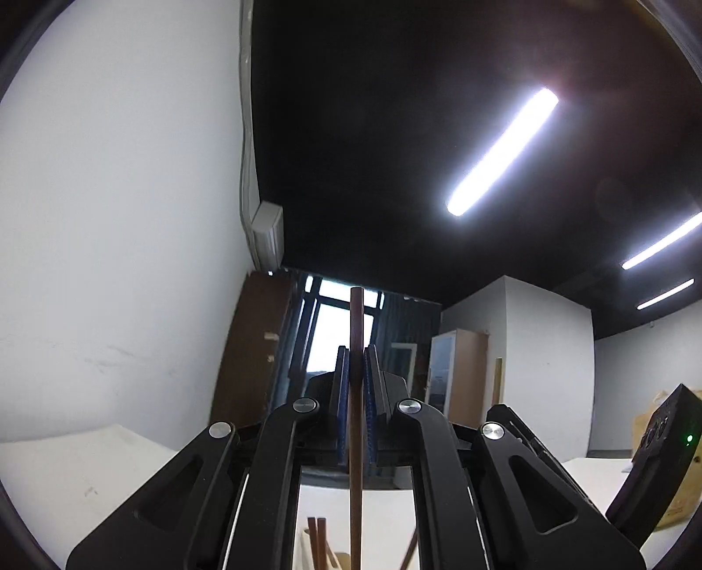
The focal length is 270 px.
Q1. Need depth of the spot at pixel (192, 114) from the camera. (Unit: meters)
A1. Approx. 0.712m

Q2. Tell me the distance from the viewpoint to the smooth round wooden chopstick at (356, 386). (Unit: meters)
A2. Approx. 0.111m

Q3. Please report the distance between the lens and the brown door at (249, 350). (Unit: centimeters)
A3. Approx. 198.7cm

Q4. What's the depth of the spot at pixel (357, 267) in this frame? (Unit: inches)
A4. Approx. 116.4in

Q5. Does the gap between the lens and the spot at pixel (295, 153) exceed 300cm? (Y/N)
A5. N

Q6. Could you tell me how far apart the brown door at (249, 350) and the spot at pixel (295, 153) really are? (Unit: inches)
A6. Approx. 59.2in

